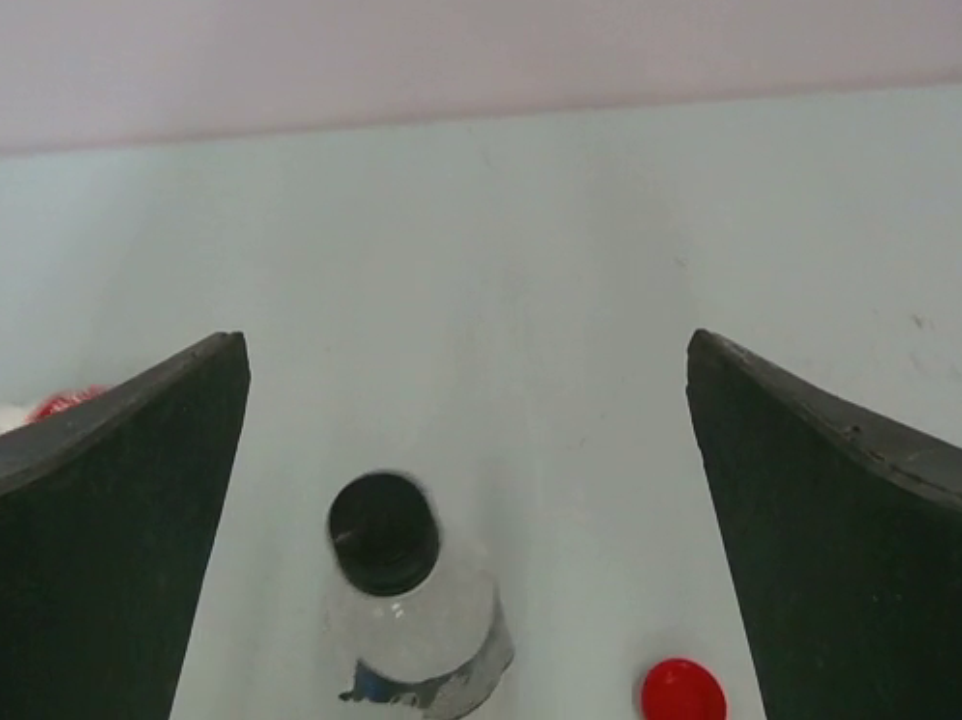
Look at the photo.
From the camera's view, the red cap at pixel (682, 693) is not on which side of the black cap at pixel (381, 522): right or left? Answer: Left
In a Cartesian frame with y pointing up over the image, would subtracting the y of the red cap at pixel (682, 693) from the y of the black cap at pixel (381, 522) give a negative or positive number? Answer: Positive
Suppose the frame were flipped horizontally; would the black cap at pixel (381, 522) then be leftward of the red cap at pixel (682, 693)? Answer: No
